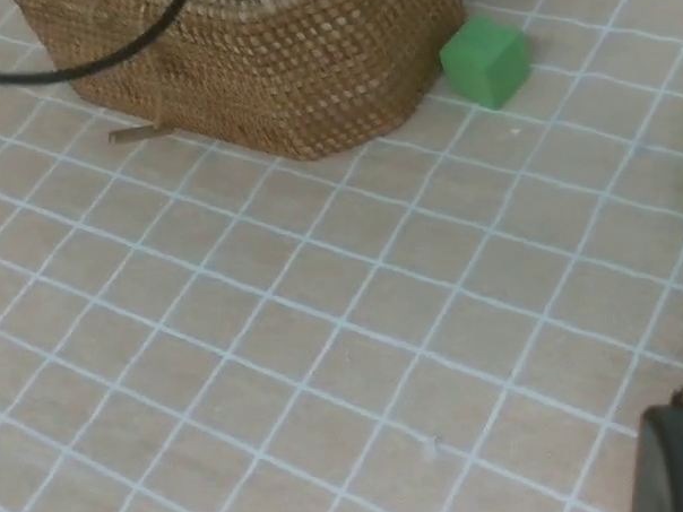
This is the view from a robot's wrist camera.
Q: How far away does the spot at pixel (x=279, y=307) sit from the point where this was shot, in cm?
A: ~54.9 centimetres
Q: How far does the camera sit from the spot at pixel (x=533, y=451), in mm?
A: ~462 millimetres
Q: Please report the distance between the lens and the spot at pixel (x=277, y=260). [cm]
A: ~56.9 centimetres
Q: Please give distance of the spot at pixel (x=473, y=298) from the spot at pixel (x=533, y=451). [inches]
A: ~3.5 inches
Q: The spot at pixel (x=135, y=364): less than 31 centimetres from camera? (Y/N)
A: N
